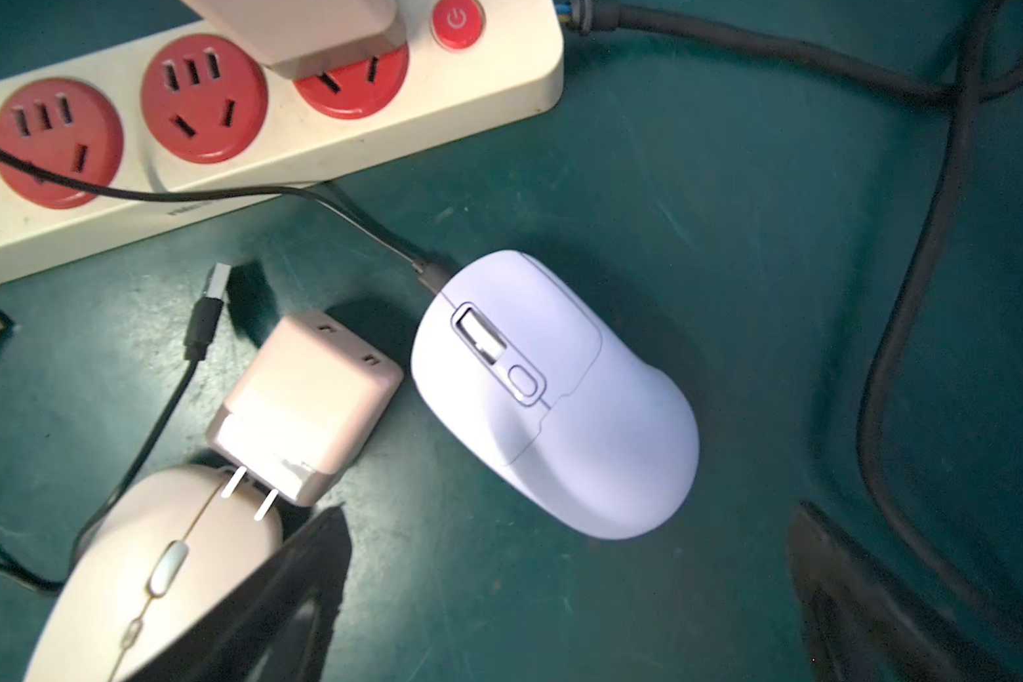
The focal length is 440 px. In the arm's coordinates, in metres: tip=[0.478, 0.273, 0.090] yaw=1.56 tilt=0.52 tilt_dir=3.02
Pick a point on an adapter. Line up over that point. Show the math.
Adapter: at (298, 416)
Spot straight below the gripper: (552, 487)
Gap right in the picture ≈ -0.080 m
Gap up in the picture ≈ 0.015 m
Picture right, in the arm's axes = (cos(yaw), sin(yaw)) = (cos(1.56), sin(1.56)) = (0.011, 1.000)
Picture up, in the arm's axes = (-sin(yaw), cos(yaw)) = (-1.000, 0.011)
Move = gap right × picture right + gap up × picture up = -0.080 × (0.011, 1.000) + 0.015 × (-1.000, 0.011) = (-0.016, -0.080) m
New position = tip + move = (0.478, 0.273) + (-0.016, -0.080) = (0.462, 0.193) m
Length of the move = √((-0.016)² + (-0.080)²) = 0.082 m
Lined up to begin with (within 0.02 m)? 0.082 ≥ 0.02, so no
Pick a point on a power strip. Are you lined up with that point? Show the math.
Power strip: at (473, 88)
Spot straight below the gripper: (552, 487)
Gap right in the picture ≈ -0.027 m
Gap up in the picture ≈ 0.116 m
Picture right, in the arm's axes = (cos(yaw), sin(yaw)) = (cos(1.56), sin(1.56)) = (0.011, 1.000)
Picture up, in the arm's axes = (-sin(yaw), cos(yaw)) = (-1.000, 0.011)
Move = gap right × picture right + gap up × picture up = -0.027 × (0.011, 1.000) + 0.116 × (-1.000, 0.011) = (-0.116, -0.026) m
New position = tip + move = (0.478, 0.273) + (-0.116, -0.026) = (0.362, 0.247) m
Length of the move = √((-0.116)² + (-0.026)²) = 0.119 m
Lined up (within 0.02 m)? 0.119 ≥ 0.02, so no
